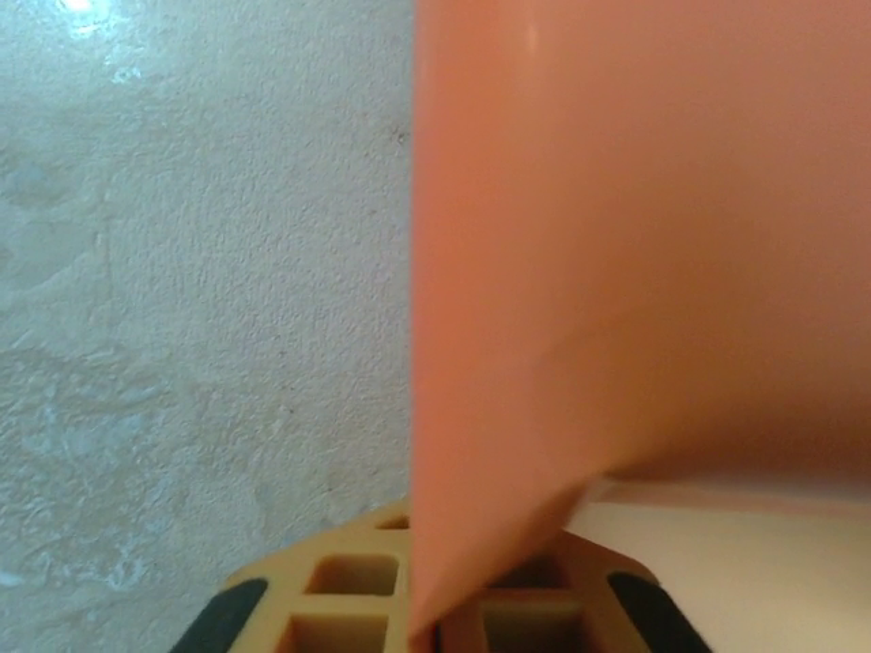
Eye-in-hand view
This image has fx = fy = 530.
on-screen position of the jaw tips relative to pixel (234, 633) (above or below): above
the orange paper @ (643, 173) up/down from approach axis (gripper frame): 52 mm up
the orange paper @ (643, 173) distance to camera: 109 mm
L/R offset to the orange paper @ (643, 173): 43 mm right
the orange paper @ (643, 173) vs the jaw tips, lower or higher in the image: higher
